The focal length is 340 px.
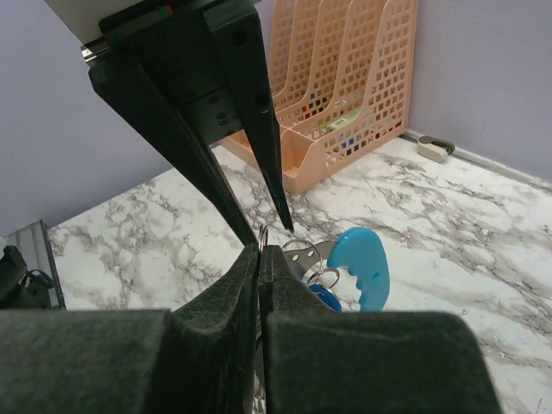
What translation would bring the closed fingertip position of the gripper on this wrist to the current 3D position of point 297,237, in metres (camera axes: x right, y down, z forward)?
(0.039, 0.029, 0.410)

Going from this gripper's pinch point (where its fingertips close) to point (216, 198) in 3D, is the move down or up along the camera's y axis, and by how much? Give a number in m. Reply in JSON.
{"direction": "up", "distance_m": 0.023}

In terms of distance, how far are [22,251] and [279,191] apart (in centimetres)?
68.7

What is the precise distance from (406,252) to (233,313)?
46.8cm

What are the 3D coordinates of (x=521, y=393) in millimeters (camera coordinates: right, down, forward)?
(245, 186, 337)

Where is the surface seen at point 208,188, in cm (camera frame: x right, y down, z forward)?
(-3.7, -1.1, 18.0)

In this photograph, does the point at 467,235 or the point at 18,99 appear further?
the point at 18,99

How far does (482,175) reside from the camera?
598 millimetres

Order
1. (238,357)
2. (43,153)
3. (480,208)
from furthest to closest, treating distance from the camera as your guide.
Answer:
(43,153) → (480,208) → (238,357)

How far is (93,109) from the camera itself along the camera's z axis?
68.3 cm

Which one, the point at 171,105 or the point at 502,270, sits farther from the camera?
the point at 502,270

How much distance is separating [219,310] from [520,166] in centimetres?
69.0

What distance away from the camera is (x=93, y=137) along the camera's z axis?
70.8 cm

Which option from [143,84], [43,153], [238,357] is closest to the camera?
[238,357]

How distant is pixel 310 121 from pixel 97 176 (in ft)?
1.588

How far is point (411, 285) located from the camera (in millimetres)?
453

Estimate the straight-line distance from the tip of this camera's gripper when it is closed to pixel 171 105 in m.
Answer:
0.077

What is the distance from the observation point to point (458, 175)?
23.99 inches

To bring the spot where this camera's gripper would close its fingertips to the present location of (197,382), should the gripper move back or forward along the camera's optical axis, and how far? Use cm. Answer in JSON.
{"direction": "back", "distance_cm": 10.4}

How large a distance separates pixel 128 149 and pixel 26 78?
22.1cm

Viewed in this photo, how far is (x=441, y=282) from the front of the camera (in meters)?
0.448

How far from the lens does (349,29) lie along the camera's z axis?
640 mm

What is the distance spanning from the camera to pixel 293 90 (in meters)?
0.823

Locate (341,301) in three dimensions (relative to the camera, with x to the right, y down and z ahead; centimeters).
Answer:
(8.6, 12.4, 45.2)

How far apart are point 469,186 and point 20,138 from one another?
827 millimetres

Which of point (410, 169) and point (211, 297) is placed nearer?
point (211, 297)

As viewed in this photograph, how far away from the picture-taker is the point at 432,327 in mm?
33
